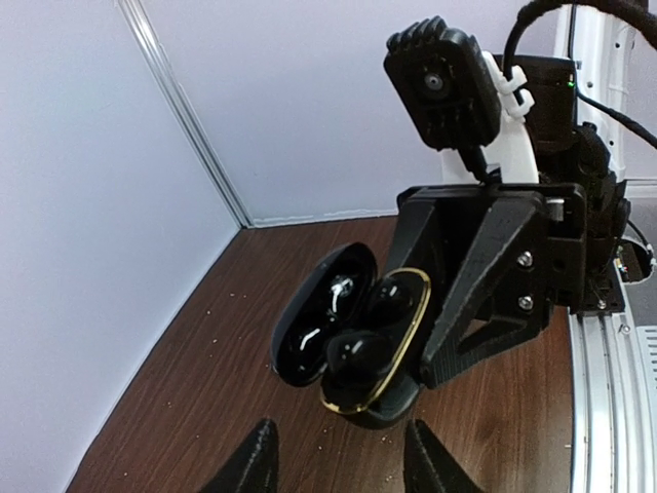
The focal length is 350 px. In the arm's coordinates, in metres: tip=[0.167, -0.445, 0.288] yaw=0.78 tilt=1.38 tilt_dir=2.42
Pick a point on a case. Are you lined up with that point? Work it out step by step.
Case: at (390, 411)
Going straight down, the gripper lands: below the picture
Offset right in the picture ≈ 0.015 m
Offset up in the picture ≈ 0.008 m
Picture right, in the arm's axes = (cos(yaw), sin(yaw)) = (cos(0.78), sin(0.78)) = (0.711, 0.703)
Picture up, in the arm's axes = (-sin(yaw), cos(yaw)) = (-0.703, 0.711)
Move = offset right × picture right + offset up × picture up = 0.015 × (0.711, 0.703) + 0.008 × (-0.703, 0.711) = (0.005, 0.016) m
Target = tip + move = (0.167, -0.445) + (0.005, 0.016) = (0.172, -0.429) m
Length of the move = √(0.005² + 0.016²) = 0.017 m
Lined up (within 0.02 m)? 0.017 < 0.02, so yes
